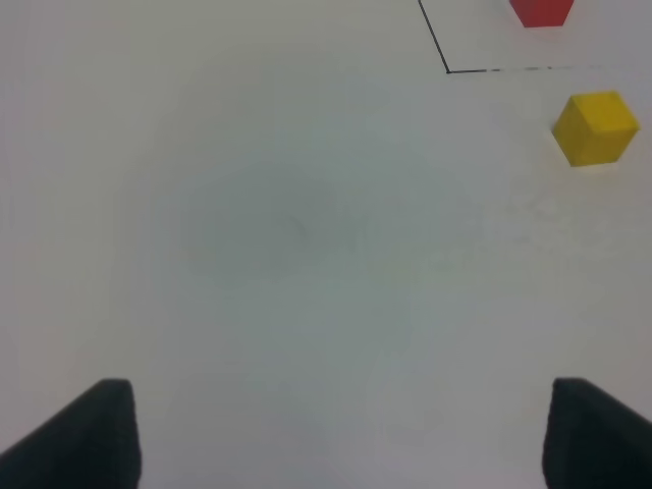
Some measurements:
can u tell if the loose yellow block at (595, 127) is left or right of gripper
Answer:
right
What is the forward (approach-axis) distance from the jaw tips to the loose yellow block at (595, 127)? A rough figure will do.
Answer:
approx. 13 inches
